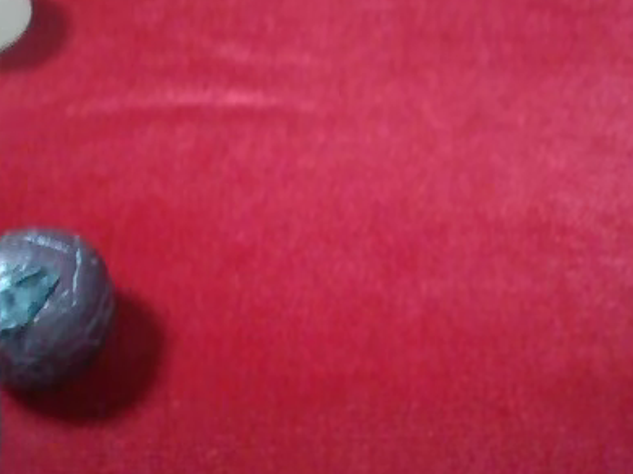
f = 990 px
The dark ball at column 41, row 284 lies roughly 27.3 centimeters from the fingertips.
